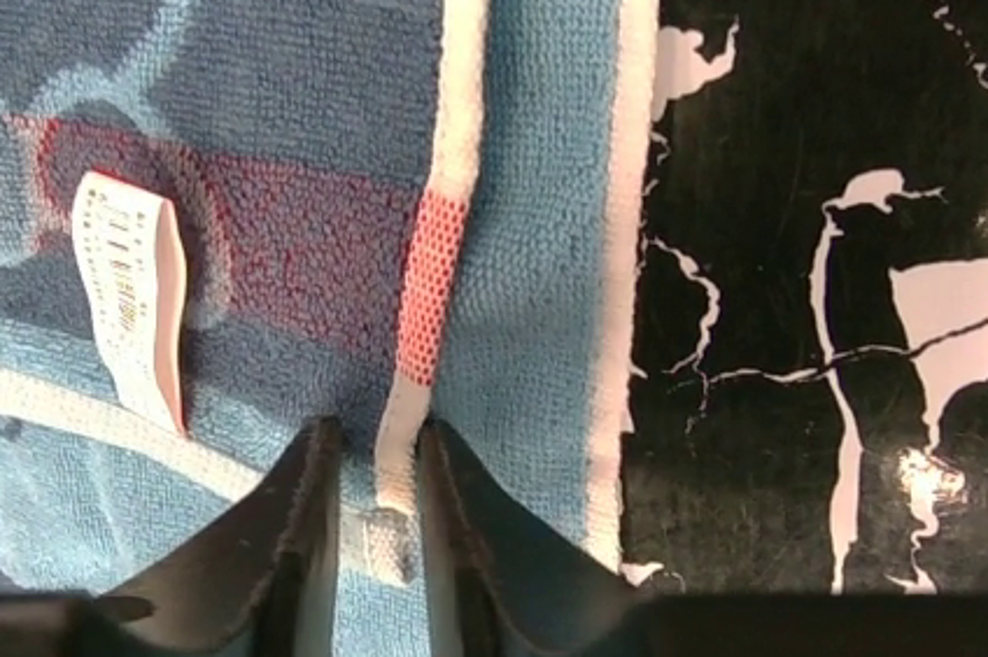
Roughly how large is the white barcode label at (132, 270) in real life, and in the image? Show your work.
True size ≈ 4.8 cm
Edges: (112, 180), (169, 427)
Size in pixels = √((169 − 112)² + (427 − 180)²) = 253 px
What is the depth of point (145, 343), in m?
0.165
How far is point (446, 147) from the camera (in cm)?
12.9
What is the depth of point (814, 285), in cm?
12.1
